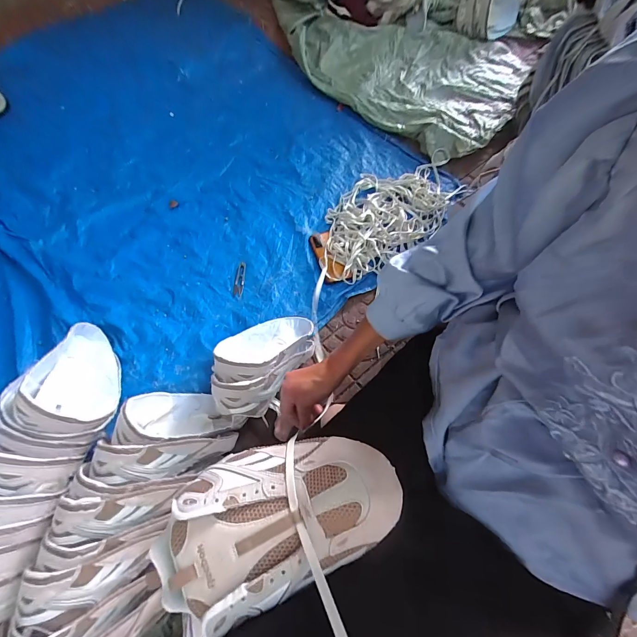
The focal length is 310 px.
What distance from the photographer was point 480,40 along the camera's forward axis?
128.9 cm

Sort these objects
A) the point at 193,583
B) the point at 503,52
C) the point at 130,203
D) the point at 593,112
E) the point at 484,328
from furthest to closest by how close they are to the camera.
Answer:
the point at 503,52 > the point at 130,203 > the point at 484,328 > the point at 193,583 > the point at 593,112

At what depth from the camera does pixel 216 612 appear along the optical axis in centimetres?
25.5

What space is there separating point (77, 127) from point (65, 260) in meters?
0.520

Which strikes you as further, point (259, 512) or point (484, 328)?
point (484, 328)

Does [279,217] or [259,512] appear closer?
[259,512]

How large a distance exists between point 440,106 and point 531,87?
280mm

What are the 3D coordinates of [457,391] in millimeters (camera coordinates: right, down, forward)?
(148, 78, 336)

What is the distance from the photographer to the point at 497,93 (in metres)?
1.194

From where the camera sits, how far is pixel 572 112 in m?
0.194

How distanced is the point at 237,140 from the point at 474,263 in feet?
3.265

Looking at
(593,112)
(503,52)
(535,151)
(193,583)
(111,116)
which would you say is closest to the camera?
(593,112)

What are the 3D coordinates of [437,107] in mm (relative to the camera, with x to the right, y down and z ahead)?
(421, -745, 1131)

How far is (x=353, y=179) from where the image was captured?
1010 mm

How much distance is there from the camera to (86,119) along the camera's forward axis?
1.056m

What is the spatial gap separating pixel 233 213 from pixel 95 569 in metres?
0.844

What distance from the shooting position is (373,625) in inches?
10.90

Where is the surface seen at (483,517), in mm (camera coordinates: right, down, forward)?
(168, 204, 321)

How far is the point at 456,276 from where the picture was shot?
0.354 m

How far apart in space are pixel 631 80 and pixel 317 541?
0.383 metres

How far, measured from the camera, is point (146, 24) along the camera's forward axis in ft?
4.017

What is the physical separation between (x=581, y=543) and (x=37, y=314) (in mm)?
1068

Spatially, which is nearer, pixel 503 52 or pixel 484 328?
pixel 484 328
